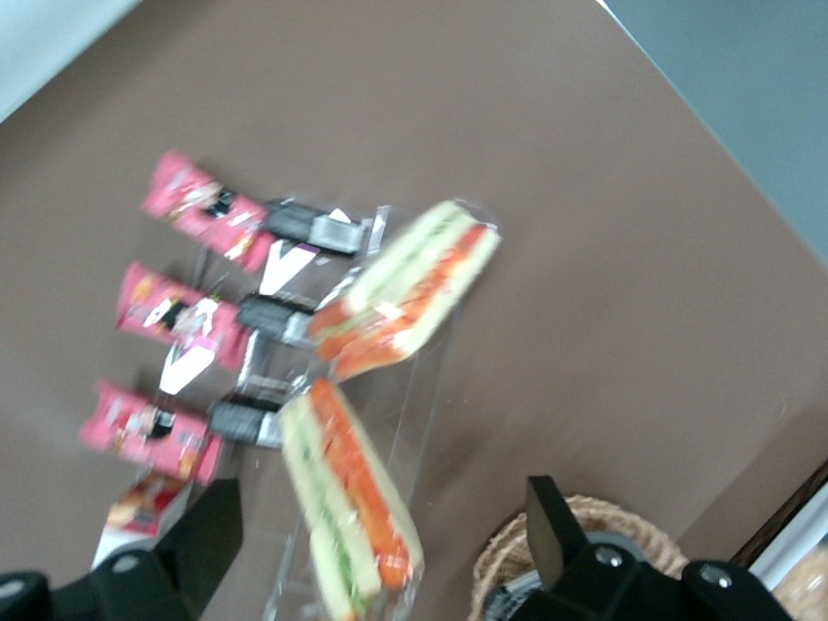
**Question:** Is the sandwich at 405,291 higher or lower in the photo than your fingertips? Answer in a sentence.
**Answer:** In the photo, the sandwich at 405,291 appears higher than the fingertips.

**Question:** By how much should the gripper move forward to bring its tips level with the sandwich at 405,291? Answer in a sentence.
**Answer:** Counting only the direction the gripper points, the sandwich at 405,291 is ahead of the jaw tips by 0.128m.

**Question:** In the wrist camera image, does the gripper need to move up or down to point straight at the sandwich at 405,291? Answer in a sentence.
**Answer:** To aim directly at the sandwich at 405,291, the end effector must shift, in its own camera frame, up.

